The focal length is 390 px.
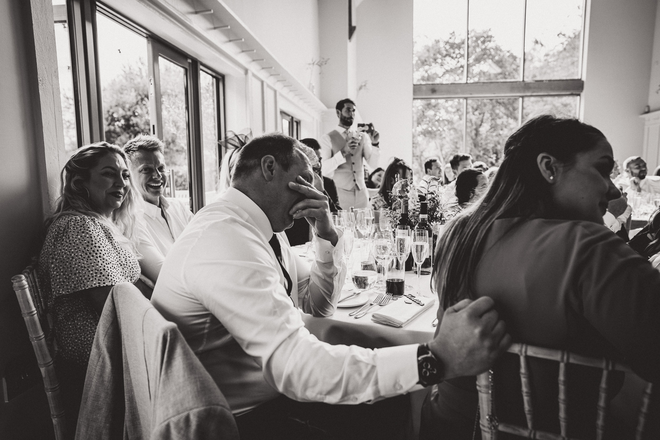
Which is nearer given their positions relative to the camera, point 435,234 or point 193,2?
point 435,234

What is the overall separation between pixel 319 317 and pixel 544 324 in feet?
2.76

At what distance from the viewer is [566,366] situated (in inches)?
27.9

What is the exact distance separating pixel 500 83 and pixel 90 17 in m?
8.80

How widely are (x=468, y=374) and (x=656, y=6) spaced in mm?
11564

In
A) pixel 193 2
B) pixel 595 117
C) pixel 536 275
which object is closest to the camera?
pixel 536 275

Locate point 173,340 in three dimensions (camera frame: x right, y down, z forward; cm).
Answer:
(-27, 20, 65)

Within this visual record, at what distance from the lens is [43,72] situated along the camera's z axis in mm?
1564

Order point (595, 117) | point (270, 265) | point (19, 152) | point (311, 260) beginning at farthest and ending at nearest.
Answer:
point (595, 117), point (311, 260), point (19, 152), point (270, 265)

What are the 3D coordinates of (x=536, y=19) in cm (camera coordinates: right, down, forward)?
(479, -466, 898)

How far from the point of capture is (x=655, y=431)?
69cm

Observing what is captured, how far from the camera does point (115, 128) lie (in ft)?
16.1

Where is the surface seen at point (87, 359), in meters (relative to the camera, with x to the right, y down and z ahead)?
(-0.89, 0.51, 1.41)

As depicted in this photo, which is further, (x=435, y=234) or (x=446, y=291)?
(x=435, y=234)

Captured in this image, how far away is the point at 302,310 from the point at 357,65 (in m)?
8.46

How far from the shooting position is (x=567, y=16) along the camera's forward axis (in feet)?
29.1

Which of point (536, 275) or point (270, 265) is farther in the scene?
point (270, 265)

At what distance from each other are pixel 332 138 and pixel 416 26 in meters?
6.17

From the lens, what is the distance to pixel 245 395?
1046mm

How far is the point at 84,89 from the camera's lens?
2.23 meters

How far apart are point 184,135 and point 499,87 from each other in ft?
25.9

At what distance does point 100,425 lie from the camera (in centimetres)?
85

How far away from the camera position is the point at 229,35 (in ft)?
11.5
